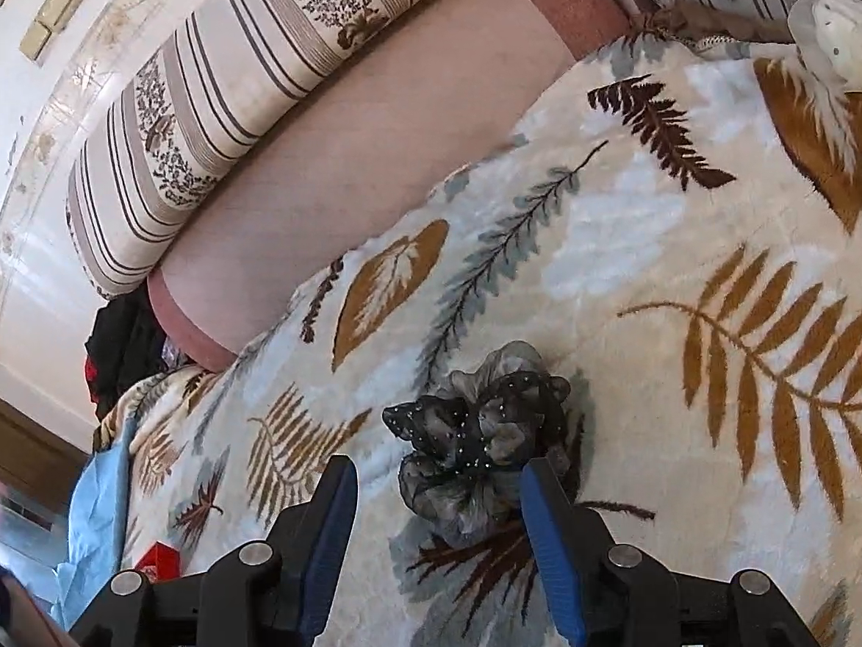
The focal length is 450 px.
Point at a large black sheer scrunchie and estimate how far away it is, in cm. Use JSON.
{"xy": [495, 418], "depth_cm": 19.7}
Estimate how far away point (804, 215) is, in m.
0.179
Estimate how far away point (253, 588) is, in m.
0.067
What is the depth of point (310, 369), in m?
0.420
